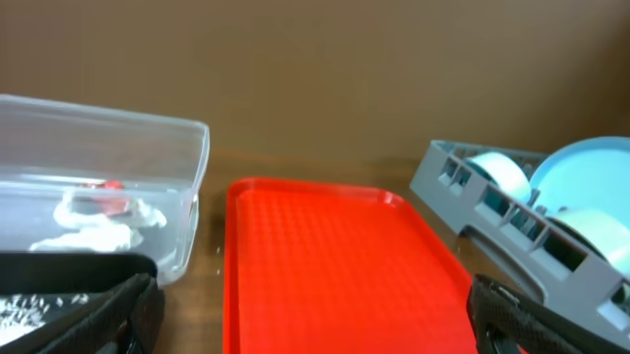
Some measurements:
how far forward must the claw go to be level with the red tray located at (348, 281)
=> Approx. 0.205 meters.
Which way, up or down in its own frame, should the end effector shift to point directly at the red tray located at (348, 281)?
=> It's down.
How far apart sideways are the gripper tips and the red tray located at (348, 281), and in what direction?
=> Best guess: 0.038 meters to the right.
